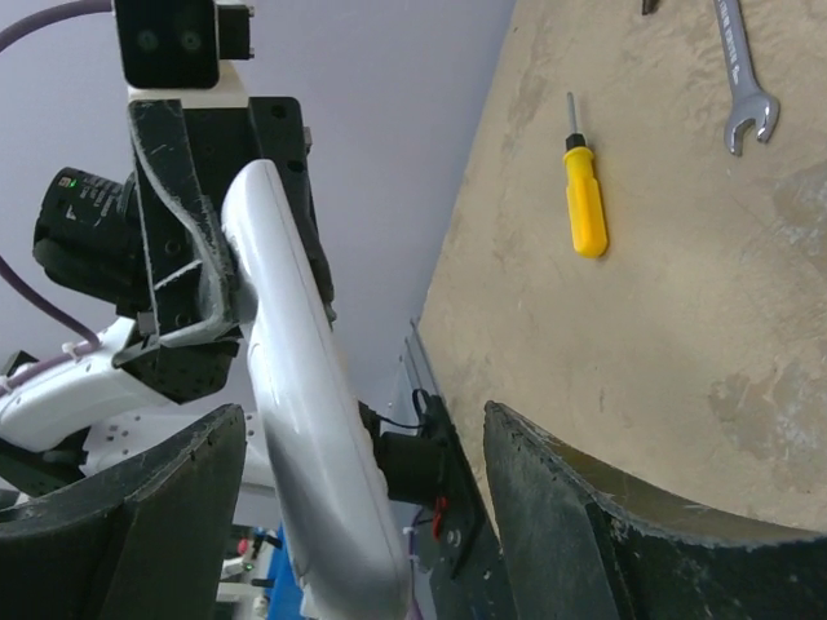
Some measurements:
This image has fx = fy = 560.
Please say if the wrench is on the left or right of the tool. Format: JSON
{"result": "right"}

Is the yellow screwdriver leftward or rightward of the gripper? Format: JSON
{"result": "right"}

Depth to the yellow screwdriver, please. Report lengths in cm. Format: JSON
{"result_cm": 34.9}

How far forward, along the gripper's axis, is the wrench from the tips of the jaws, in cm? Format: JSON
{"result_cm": 14.5}

